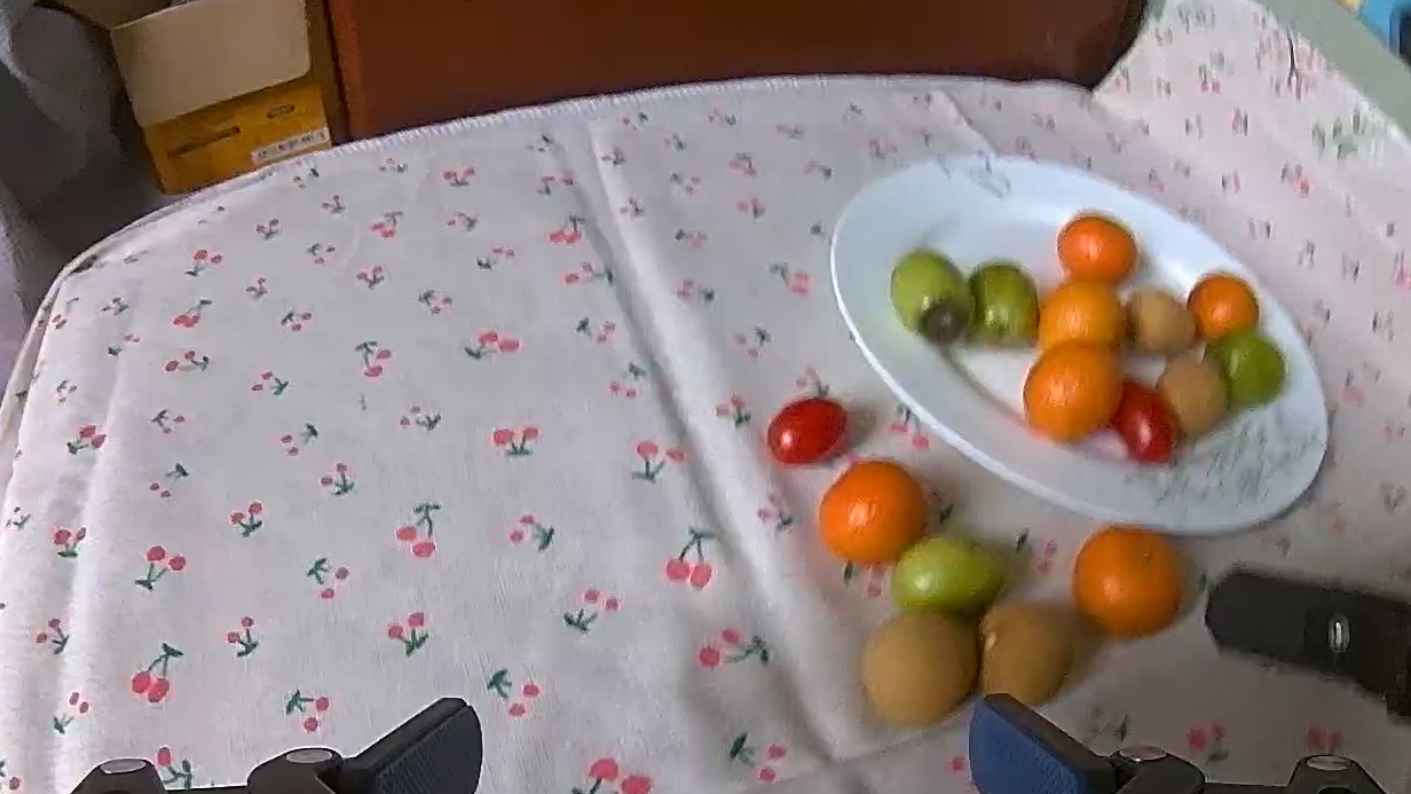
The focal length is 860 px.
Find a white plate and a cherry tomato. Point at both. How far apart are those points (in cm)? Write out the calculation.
White plate: at (1267, 490), depth ≈ 24.7 cm
Cherry tomato: at (805, 430), depth ≈ 24.6 cm
Gap in the image plane ≈ 16.0 cm
Depth gap = 24.7 - 24.6 = 0.1 cm
Distance = √(gap in the image plane² + depth gap²) = √(16.0² + 0.1²) = 16.0 cm
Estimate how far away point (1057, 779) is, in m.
0.11
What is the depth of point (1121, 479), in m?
0.25
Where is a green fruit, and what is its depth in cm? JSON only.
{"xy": [946, 576], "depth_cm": 21.1}
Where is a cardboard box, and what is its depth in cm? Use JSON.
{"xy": [213, 78], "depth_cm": 39.1}
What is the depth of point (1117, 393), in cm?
24.9
